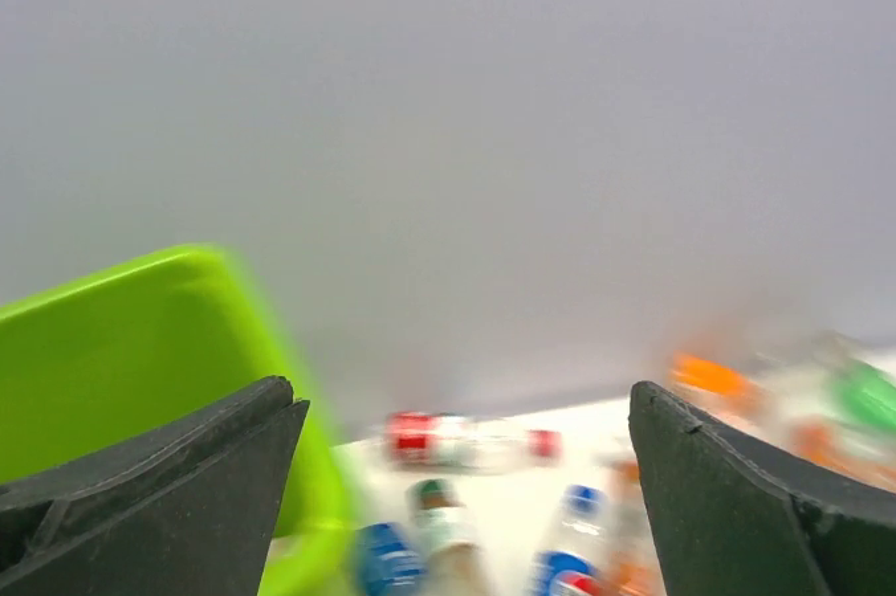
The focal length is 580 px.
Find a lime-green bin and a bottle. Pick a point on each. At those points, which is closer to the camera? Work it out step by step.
Lime-green bin: at (133, 345), depth ~ 42.0 cm
Bottle: at (456, 575), depth ~ 55.6 cm
Comparison: 42.0 < 55.6
Closer to the camera: lime-green bin
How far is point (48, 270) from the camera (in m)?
0.529
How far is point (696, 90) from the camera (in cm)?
50.8
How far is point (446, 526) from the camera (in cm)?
59.4
